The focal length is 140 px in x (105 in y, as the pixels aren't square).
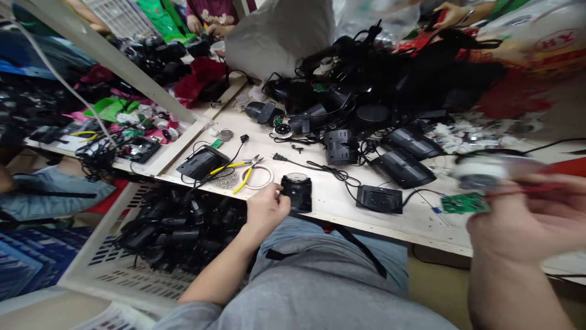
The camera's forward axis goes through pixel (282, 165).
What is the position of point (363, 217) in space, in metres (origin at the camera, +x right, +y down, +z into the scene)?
(0.184, 0.156, 0.324)

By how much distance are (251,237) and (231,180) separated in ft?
0.673

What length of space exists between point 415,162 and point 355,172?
12.0 cm

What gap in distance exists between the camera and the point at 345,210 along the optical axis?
0.335 metres

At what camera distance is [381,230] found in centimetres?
30.6

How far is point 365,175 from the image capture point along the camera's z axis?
37.0cm

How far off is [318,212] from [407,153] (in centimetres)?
26.5

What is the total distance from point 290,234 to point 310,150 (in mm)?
338

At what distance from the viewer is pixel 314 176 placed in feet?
1.274

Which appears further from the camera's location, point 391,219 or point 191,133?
point 191,133

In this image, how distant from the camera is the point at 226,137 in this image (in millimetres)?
473

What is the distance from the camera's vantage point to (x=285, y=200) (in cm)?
29.3

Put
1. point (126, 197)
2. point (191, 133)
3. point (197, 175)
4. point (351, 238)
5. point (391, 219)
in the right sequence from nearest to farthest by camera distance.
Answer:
point (391, 219), point (197, 175), point (351, 238), point (191, 133), point (126, 197)

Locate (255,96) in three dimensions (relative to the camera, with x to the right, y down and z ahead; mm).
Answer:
(-108, -362, 559)

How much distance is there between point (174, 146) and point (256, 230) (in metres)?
0.462

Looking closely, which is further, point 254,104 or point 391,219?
point 254,104

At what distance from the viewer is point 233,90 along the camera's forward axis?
1.915 feet

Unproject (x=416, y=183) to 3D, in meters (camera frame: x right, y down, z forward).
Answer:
(0.272, 0.046, 0.291)

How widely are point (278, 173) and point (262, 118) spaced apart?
213 millimetres

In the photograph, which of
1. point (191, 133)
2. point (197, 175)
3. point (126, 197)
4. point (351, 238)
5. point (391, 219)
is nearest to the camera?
point (391, 219)

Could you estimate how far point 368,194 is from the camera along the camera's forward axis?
316 mm

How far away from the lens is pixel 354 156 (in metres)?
0.333

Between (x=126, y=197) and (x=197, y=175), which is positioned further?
(x=126, y=197)
